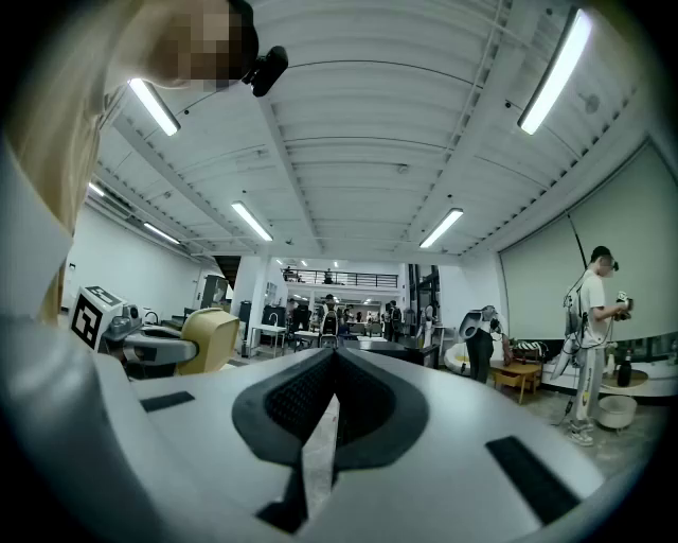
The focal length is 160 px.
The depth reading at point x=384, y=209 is 2.45 m.
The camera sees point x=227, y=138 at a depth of 1.28 m.
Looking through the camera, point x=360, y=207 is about 2.46 m away.
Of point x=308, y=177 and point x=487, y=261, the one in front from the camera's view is point x=308, y=177.
